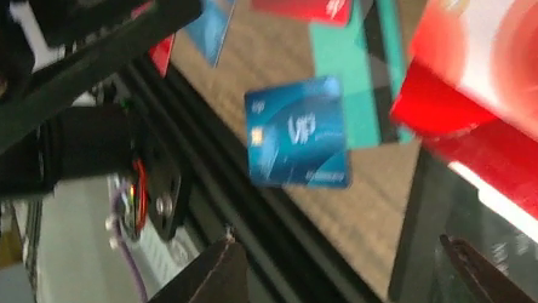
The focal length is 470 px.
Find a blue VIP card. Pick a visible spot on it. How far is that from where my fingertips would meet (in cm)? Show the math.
Where the fingertips would meet: pixel (339, 267), depth ≈ 9.5 cm
Blue VIP card: pixel (295, 121), depth ≈ 24.8 cm
Forward = object depth − fingertip depth = 24.8 − 9.5 = 15.3 cm
Right of the fingertips ≈ -2.1 cm
Down from the fingertips ≈ -2.1 cm
Straight-line distance = √(forward² + right² + down²) = √(15.3² + (-2.1)² + (-2.1)²) = 15.6 cm
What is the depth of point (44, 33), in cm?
19.7
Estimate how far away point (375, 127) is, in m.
0.21
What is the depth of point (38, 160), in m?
0.33
